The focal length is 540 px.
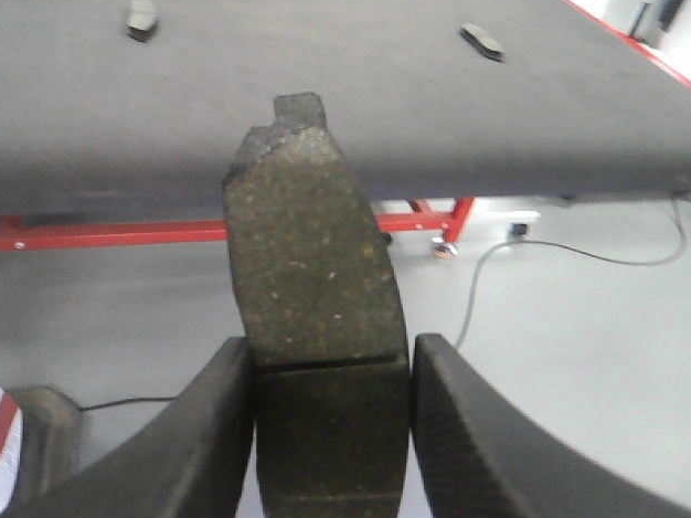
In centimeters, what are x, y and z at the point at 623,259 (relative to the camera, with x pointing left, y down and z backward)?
(-91.4, -0.1, -183.8)

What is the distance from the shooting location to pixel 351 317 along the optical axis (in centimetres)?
11.3

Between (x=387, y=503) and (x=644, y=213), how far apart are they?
221.6 centimetres

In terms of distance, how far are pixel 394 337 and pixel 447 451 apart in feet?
0.089

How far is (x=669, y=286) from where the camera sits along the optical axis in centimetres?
177.3

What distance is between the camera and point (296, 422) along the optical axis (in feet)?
0.370

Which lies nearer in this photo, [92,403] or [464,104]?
[464,104]

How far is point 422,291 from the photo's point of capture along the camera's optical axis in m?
1.590

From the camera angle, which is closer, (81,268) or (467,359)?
(81,268)

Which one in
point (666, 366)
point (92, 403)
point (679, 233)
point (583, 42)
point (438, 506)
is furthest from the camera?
point (679, 233)

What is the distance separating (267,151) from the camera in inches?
3.88

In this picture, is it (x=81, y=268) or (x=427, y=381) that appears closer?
(x=427, y=381)

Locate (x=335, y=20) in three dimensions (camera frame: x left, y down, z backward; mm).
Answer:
(16, -369, -832)

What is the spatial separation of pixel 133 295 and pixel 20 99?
0.721 metres

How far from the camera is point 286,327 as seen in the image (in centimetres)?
10.8

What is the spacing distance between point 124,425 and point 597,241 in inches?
61.80

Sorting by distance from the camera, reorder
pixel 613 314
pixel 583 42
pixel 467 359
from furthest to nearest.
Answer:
pixel 613 314
pixel 467 359
pixel 583 42

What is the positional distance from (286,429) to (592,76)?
86.7 centimetres

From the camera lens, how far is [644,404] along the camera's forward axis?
1430mm

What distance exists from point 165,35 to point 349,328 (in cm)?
71.4

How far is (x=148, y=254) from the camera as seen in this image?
1.335 metres

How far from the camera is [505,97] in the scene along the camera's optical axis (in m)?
0.731

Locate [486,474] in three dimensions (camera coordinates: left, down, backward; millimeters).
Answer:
(-19, 28, -74)
